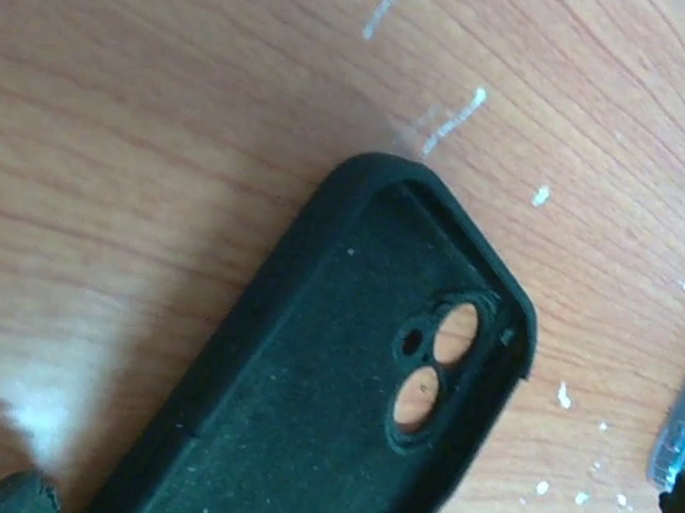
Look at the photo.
I'd like to know the distance between point <17, 159> and point <100, 126>. (in cm) Leave out the unit.
Answer:
1.2
How far is point <417, 98> away from point <264, 146> in cm? Leave out the unit.
Answer:
3.5
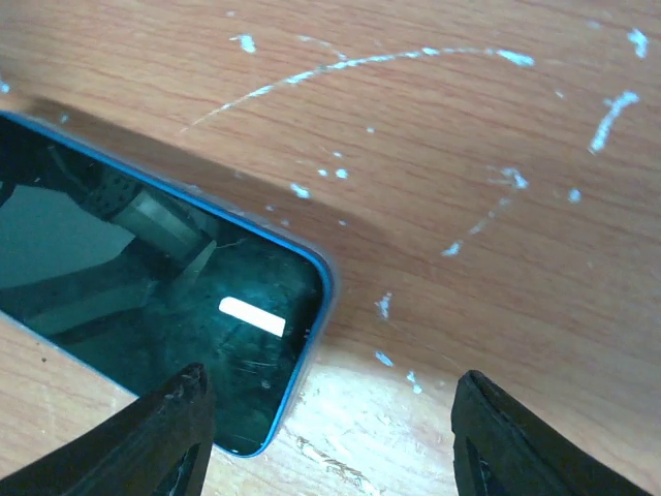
I'd like to know the distance between point <549, 315> and point <403, 327>. (in cm) Leave out the unit.
Answer:
4.6
How far is point <84, 187> away from point <158, 299> in cm? Leave out the unit.
Answer:
5.2
